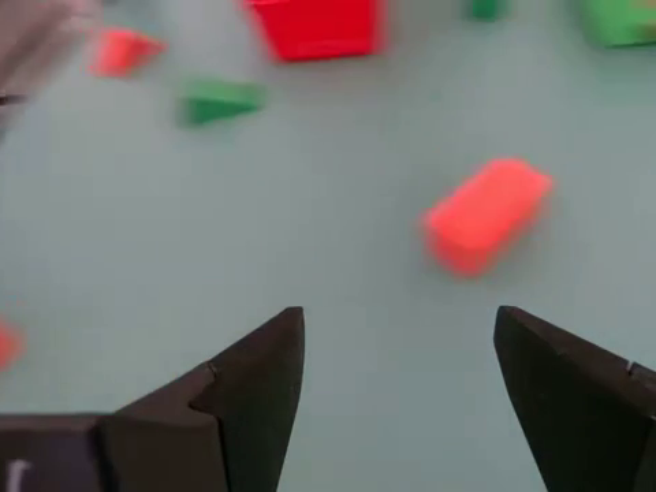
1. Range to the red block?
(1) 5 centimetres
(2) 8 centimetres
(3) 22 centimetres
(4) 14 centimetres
(3)
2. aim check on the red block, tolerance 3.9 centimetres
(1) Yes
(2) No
(2)
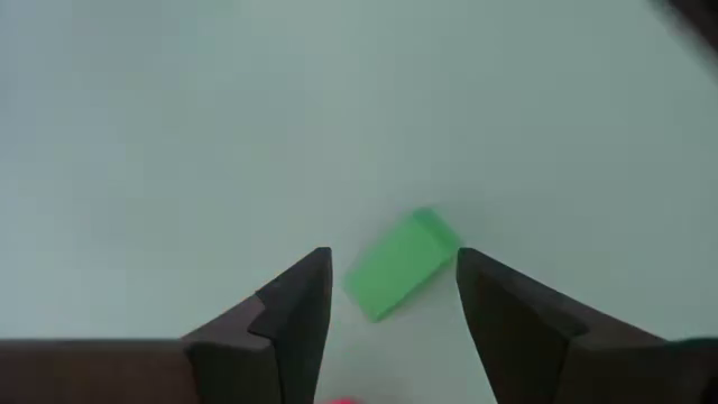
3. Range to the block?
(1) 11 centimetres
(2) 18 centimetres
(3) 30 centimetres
(2)
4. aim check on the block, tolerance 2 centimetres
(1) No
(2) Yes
(1)
